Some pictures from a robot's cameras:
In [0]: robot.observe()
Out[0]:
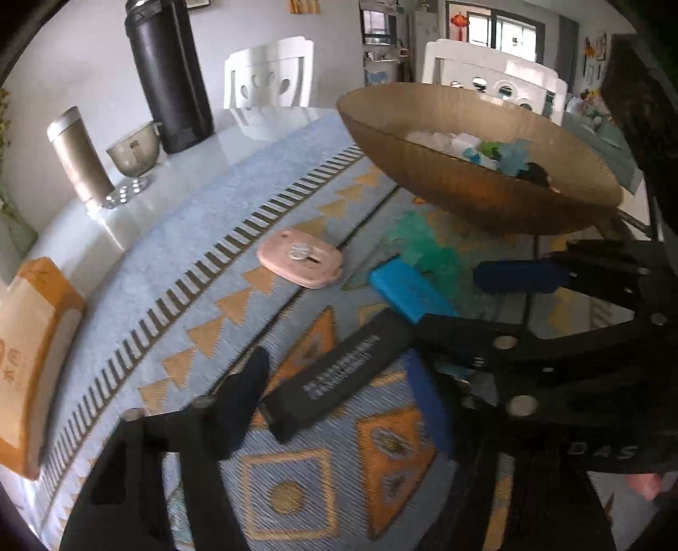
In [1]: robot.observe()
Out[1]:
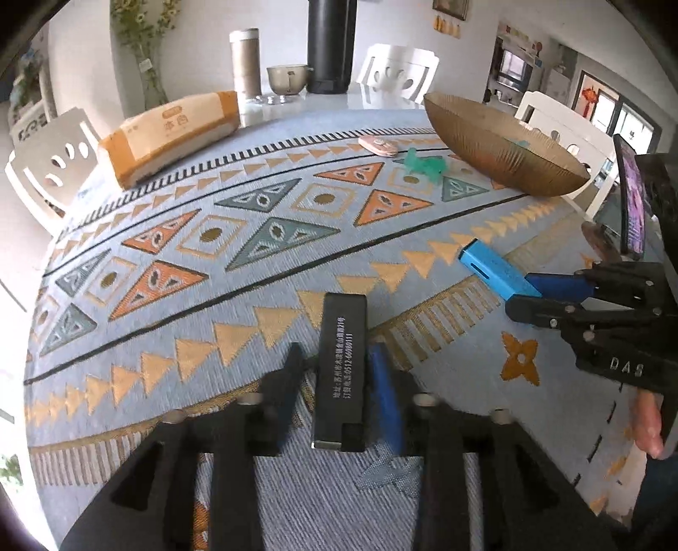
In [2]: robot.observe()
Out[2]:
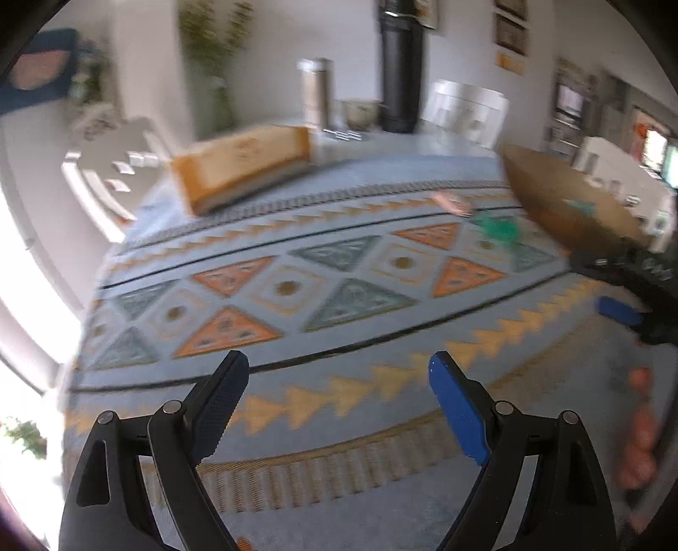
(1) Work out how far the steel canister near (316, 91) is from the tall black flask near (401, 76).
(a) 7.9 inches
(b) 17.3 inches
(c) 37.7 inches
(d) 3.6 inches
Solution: (a)
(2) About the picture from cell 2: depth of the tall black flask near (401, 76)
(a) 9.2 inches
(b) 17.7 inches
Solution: (b)
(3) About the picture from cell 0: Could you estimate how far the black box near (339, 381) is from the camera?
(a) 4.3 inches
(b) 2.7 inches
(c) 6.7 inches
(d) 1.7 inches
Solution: (a)
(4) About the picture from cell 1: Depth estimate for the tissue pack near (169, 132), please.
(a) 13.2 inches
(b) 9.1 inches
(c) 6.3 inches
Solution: (b)
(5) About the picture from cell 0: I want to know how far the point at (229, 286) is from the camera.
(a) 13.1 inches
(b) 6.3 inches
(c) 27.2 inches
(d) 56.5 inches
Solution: (b)
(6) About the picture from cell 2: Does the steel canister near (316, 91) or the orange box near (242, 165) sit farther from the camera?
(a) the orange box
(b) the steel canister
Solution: (b)
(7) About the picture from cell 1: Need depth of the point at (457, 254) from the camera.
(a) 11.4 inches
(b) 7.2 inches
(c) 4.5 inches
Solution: (b)
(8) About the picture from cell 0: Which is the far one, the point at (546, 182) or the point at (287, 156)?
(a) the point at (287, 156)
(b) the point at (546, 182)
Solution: (a)
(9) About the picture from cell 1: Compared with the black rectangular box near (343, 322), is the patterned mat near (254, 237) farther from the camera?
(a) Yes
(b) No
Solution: (a)
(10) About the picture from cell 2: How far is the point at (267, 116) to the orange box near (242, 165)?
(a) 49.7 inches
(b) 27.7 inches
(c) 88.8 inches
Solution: (b)
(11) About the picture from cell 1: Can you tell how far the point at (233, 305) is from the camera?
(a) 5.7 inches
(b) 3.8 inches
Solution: (a)
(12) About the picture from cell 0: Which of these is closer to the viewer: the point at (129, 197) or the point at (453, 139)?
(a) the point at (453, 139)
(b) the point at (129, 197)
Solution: (a)
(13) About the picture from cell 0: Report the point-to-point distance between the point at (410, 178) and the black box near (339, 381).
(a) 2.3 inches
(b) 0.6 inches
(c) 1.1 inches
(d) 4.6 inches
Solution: (d)
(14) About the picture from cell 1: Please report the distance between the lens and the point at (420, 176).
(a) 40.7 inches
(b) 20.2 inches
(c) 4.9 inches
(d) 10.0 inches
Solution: (d)
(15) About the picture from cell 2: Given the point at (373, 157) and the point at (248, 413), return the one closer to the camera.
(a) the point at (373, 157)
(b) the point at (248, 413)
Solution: (b)
